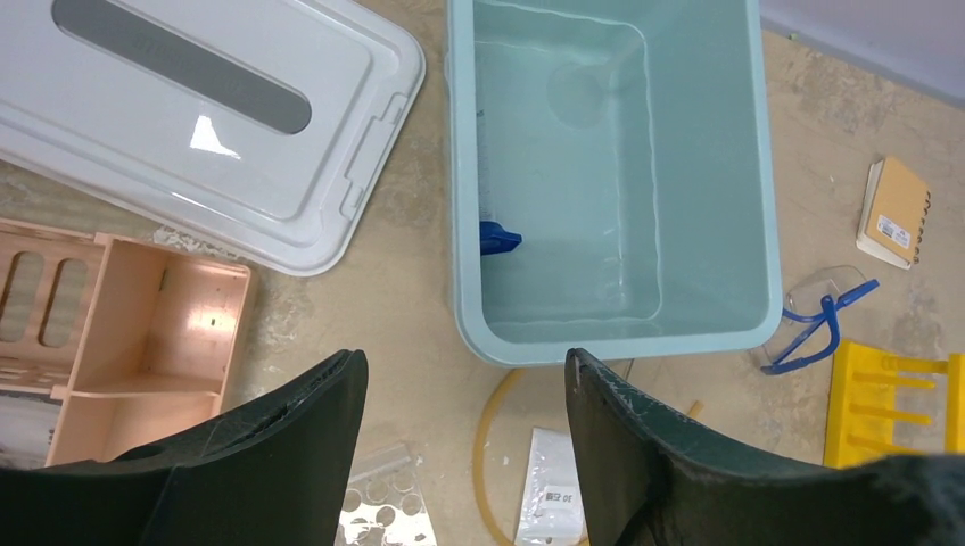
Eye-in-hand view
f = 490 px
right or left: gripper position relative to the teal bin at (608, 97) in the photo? Left
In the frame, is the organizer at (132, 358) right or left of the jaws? Left
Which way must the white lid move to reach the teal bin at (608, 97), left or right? Right
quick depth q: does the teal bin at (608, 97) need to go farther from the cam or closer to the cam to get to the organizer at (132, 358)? Closer
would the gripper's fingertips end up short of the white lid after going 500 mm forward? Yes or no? No
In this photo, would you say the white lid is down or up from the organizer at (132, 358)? Up
